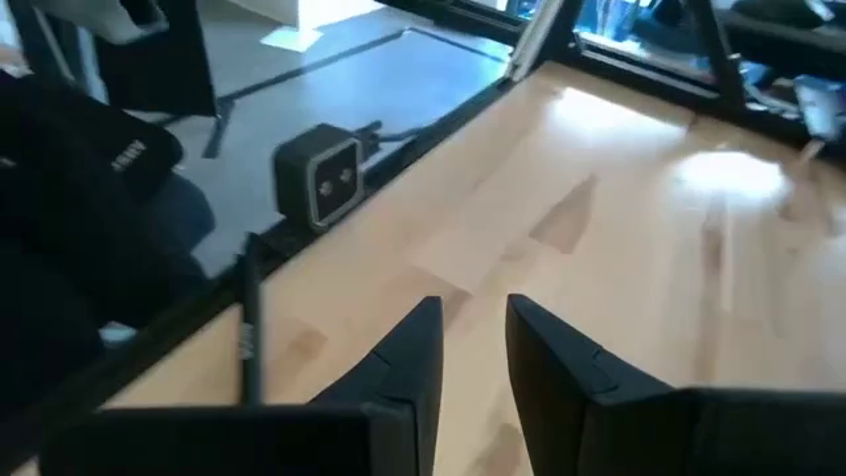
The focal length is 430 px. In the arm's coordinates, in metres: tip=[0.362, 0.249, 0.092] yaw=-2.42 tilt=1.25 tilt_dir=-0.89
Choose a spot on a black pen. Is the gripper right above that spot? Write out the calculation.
Black pen: pixel (247, 266)
Spot straight below the gripper: (427, 469)
Offset right in the image ≈ -0.096 m
Offset up in the image ≈ 0.087 m
Image right, in the arm's axes = (cos(yaw), sin(yaw)) = (cos(-2.42), sin(-2.42)) = (-0.751, -0.661)
Image up, in the arm's axes = (-sin(yaw), cos(yaw)) = (0.661, -0.751)
Move = offset right · image right + offset up · image up = -0.096 · (-0.751, -0.661) + 0.087 · (0.661, -0.751) = (0.130, -0.002) m
New position = tip + move = (0.362, 0.249) + (0.130, -0.002) = (0.492, 0.247) m
Length of the move = √(0.130² + (-0.002)²) = 0.130 m
Lined up (within 0.02 m)? 0.130 ≥ 0.02, so no
